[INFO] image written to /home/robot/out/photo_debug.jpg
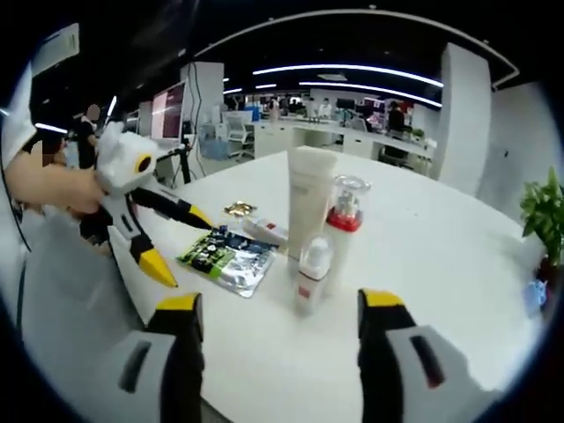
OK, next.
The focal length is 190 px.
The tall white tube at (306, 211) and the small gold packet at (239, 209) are 264 mm apart.
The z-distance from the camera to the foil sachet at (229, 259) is 301 mm.
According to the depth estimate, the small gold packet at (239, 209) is 451 mm from the camera.
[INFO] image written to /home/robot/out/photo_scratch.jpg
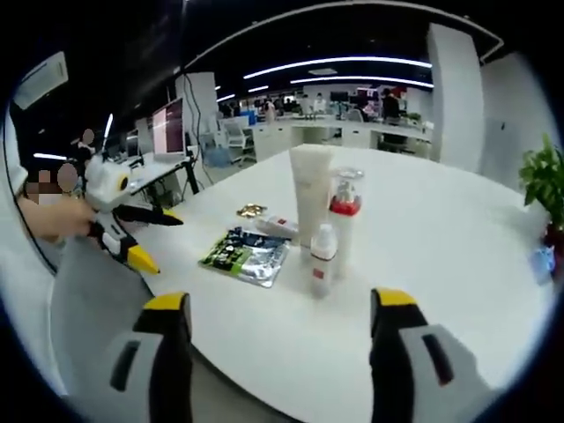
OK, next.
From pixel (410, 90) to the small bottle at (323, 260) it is 6173 mm.
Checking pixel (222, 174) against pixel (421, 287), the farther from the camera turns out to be pixel (222, 174).
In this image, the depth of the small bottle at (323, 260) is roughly 208 mm.
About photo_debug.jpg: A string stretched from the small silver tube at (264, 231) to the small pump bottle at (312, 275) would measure 178 mm.
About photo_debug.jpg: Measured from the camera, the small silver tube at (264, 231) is 339 mm away.
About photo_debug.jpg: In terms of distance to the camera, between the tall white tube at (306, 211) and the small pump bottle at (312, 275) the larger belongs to the tall white tube.
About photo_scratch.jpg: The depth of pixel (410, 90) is 3524 mm.
